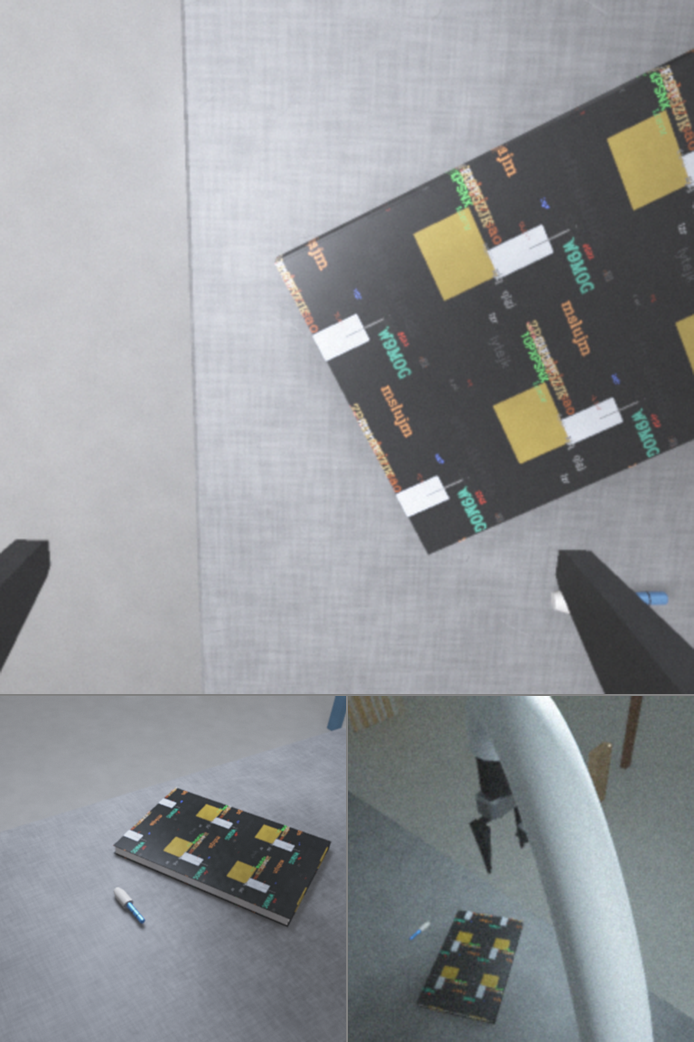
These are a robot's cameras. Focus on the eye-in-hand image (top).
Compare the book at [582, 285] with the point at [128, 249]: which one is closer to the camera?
the book at [582, 285]
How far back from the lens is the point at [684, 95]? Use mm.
roughly 287 mm
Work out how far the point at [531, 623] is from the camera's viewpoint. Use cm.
roughly 37.1 cm
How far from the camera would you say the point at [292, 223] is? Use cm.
roughly 30.8 cm
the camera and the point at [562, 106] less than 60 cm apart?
yes
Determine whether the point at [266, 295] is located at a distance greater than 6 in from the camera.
yes
